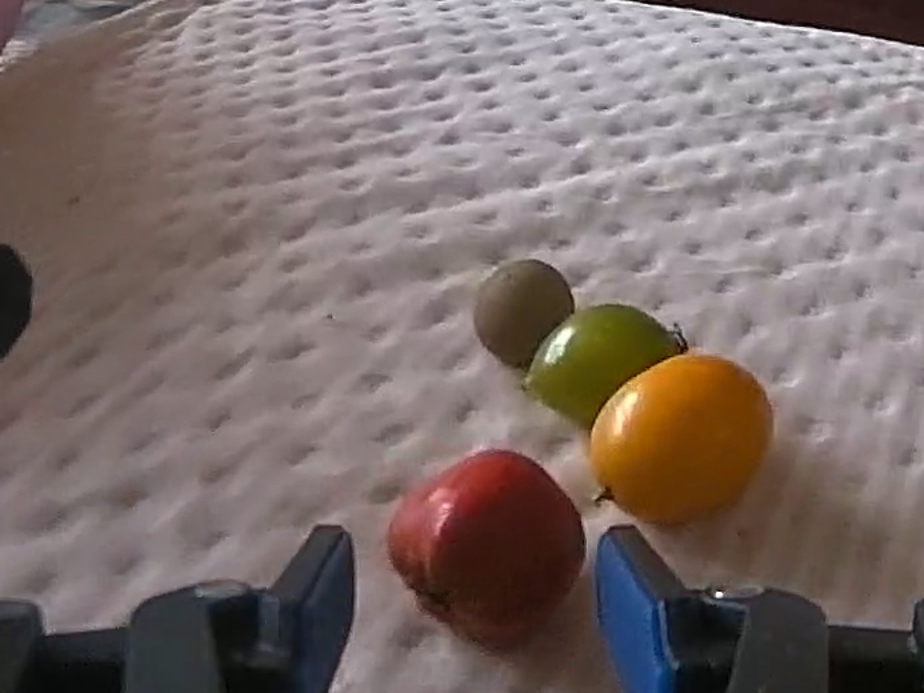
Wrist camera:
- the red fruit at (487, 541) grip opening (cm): 3.4
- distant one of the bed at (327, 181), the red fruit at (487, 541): bed
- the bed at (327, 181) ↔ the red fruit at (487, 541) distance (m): 0.181
